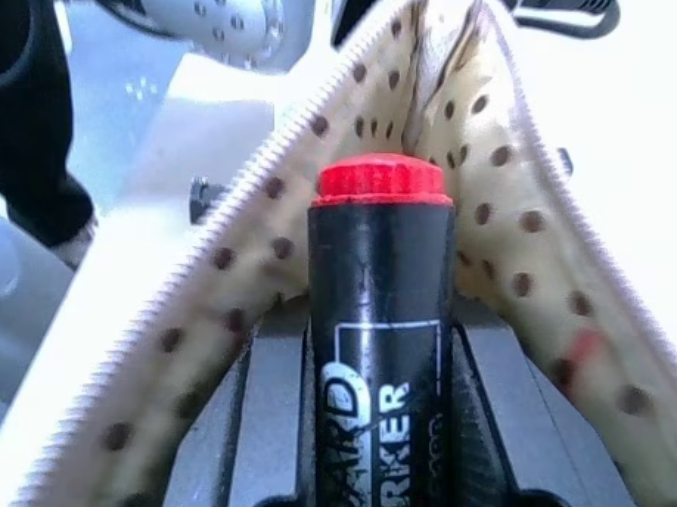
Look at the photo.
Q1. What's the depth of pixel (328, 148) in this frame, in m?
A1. 0.093 meters

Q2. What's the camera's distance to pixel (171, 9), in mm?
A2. 249 millimeters

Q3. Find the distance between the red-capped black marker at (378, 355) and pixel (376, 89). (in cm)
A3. 5.1 centimeters

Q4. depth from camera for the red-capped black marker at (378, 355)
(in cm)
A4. 7.2 centimeters

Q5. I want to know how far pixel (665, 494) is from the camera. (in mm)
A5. 71 millimeters

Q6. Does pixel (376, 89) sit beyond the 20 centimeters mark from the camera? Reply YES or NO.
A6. NO

